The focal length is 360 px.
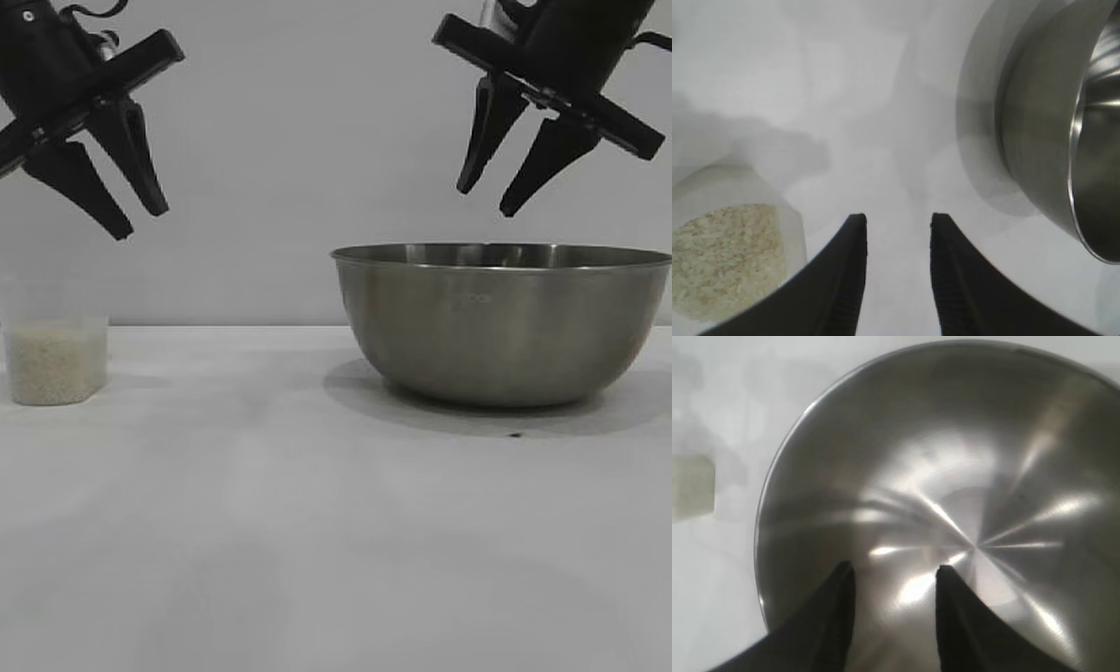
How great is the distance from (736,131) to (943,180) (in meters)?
0.155

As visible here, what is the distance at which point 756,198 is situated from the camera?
0.141 metres

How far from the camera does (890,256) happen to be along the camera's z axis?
0.901 feet

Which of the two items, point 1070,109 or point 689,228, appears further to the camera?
point 1070,109

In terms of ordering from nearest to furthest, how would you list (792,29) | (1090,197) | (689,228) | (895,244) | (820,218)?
1. (689,228)
2. (792,29)
3. (820,218)
4. (895,244)
5. (1090,197)

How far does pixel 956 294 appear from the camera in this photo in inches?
3.13

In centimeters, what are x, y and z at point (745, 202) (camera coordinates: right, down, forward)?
(-5.8, 1.6, 13.5)

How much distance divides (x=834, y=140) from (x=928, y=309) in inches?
6.80

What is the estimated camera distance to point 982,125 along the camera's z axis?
0.295m

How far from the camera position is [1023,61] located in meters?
0.263

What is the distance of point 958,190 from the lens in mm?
298

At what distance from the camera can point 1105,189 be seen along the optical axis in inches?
12.73

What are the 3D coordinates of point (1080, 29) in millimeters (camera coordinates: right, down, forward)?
(103, -74, 209)

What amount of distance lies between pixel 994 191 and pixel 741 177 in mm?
216

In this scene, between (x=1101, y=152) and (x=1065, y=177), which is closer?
(x=1065, y=177)

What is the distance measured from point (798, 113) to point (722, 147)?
4.5cm

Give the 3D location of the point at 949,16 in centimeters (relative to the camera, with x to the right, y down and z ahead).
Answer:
(3.5, -10.1, 25.8)

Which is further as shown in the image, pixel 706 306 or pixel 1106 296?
pixel 1106 296

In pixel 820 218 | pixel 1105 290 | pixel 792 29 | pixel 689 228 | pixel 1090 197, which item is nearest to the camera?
pixel 689 228

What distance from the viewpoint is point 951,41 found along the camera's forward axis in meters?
0.262

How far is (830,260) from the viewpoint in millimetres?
89

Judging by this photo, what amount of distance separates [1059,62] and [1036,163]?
6.5 cm

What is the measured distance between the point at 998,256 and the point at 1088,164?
11.8 cm
